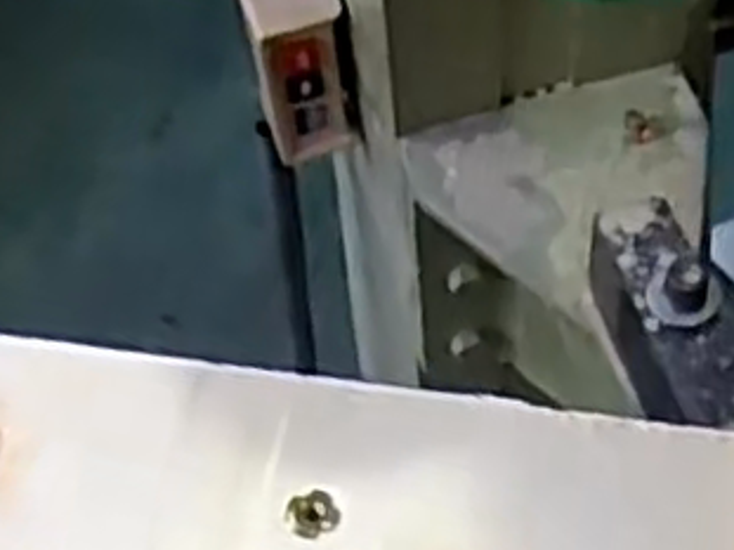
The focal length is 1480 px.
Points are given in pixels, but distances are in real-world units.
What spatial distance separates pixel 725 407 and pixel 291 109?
33.4cm

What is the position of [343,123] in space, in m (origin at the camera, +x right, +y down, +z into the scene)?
(-0.013, -0.087, 0.864)

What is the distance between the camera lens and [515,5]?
721 millimetres

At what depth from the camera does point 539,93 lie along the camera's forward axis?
786mm

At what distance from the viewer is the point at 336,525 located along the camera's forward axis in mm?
477

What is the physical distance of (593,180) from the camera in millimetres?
751

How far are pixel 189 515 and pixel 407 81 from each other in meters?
0.33

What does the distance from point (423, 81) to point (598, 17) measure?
0.10 m

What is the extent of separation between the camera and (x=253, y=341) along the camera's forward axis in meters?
1.72

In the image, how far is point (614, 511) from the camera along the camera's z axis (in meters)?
0.47

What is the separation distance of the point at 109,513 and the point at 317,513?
6.8 centimetres

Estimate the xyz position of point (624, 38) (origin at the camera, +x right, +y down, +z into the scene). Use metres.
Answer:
(0.134, -0.122, 0.777)

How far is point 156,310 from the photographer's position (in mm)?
1747

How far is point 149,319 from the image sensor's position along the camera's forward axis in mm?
1731

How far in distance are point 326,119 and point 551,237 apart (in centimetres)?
18.6

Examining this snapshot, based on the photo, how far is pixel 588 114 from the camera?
0.78 meters

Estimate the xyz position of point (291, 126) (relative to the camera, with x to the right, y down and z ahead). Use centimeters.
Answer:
(-4.3, -8.4, 84.7)
